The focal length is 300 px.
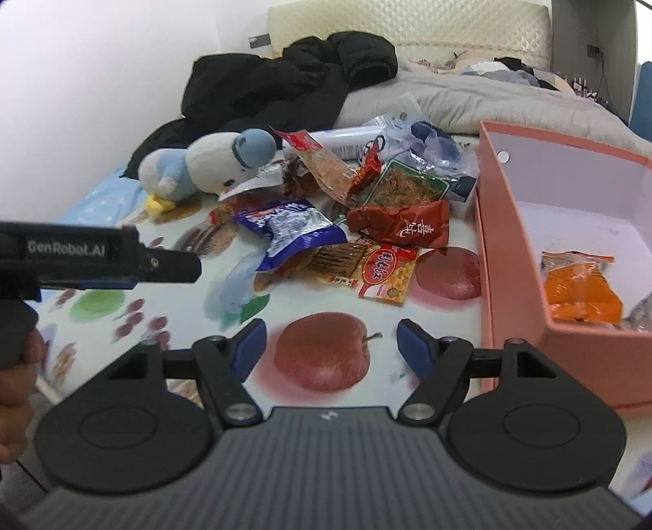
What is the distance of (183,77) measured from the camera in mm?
1485

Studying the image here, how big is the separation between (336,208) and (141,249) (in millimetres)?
322

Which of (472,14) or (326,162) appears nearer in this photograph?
(326,162)

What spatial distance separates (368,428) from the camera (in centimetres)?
5.1

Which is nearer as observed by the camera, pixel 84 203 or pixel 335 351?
pixel 335 351

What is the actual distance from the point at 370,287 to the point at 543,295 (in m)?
0.19

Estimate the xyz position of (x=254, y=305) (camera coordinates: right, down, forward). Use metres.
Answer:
(-0.078, 0.055, 0.299)

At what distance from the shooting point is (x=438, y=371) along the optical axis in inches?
2.84

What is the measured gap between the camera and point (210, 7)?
58.61 inches

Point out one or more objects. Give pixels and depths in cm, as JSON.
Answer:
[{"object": "plush penguin", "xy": [204, 167], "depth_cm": 43.7}, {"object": "printed red apple", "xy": [322, 351], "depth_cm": 24.8}, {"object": "pink box", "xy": [518, 261], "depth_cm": 16.0}]

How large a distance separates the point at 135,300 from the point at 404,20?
1884mm

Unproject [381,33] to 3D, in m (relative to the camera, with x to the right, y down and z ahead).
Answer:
(0.303, -1.301, 1.438)

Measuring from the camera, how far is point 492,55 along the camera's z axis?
51.21 inches

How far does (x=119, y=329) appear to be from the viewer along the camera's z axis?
283 mm

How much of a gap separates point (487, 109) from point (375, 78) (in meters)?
0.28

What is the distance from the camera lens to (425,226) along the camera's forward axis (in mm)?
332

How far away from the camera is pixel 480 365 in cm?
8.1
